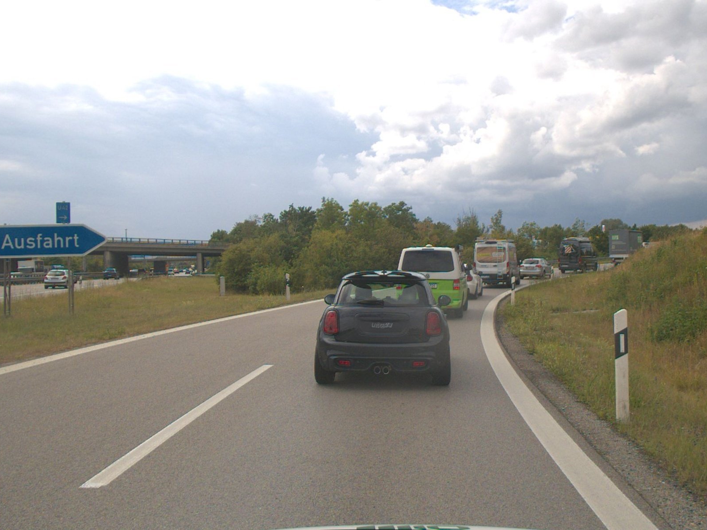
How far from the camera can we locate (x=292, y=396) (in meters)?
8.41

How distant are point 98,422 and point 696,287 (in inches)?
603

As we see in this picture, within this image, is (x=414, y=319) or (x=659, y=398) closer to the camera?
(x=659, y=398)

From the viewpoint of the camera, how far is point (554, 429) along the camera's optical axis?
6.66 metres

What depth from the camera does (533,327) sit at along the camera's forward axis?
16077 millimetres

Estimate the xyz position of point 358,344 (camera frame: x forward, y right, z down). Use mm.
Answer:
(8622, 60, 919)

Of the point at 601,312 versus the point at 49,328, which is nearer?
the point at 49,328

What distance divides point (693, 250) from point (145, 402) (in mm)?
18967

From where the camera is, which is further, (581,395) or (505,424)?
(581,395)

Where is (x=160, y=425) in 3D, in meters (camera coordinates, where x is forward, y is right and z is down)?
(6.93, -1.86, 1.47)

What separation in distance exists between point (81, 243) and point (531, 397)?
1795 centimetres

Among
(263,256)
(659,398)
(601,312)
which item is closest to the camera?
(659,398)

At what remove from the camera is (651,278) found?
71.7ft

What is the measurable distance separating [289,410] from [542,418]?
263 centimetres

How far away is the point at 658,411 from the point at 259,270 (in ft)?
146

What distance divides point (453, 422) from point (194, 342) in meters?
7.85

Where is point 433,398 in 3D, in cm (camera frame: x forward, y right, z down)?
(821, 92, 147)

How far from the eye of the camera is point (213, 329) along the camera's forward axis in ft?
54.2

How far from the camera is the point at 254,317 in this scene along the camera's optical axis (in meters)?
20.3

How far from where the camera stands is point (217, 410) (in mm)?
7583

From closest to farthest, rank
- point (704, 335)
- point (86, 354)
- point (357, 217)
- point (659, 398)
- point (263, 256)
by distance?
point (659, 398) → point (86, 354) → point (704, 335) → point (263, 256) → point (357, 217)

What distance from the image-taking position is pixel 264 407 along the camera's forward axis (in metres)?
7.71

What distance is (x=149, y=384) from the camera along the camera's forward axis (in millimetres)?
9165
